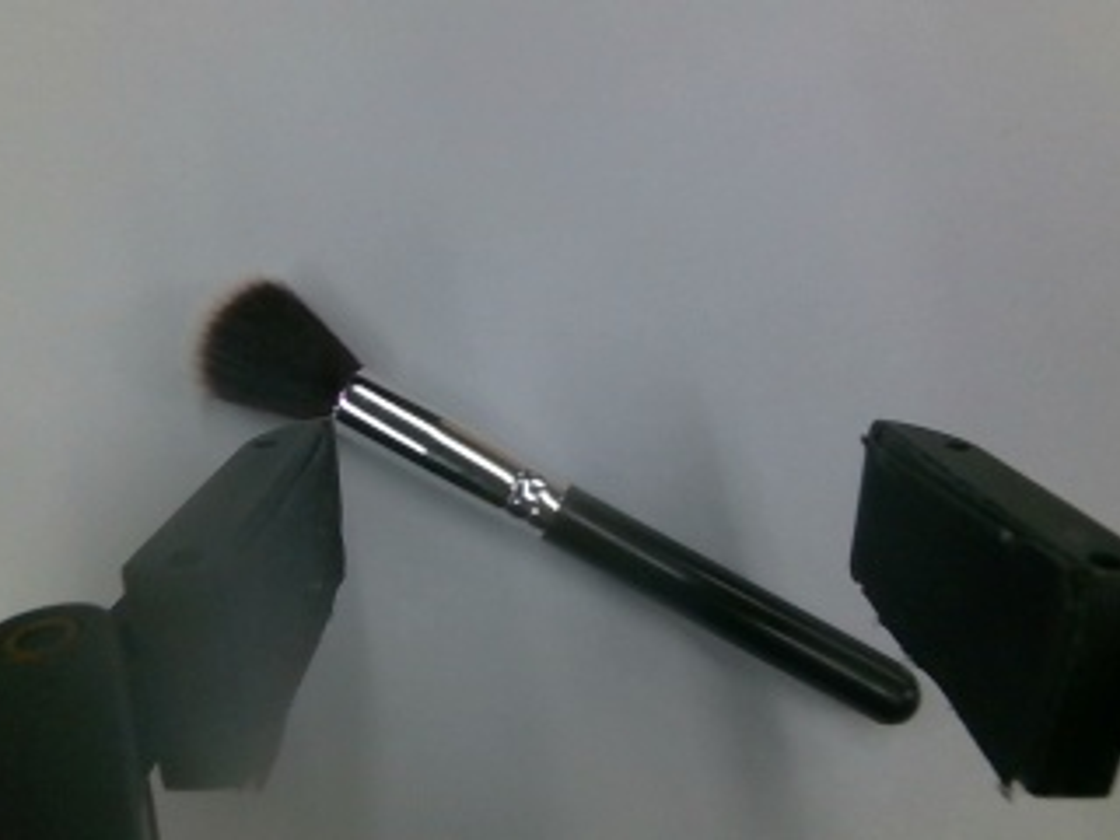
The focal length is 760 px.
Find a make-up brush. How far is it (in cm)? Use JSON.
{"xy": [614, 533], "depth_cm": 13.8}
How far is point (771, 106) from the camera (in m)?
0.16
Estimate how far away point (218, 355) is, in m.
0.14
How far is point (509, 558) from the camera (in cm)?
14.8
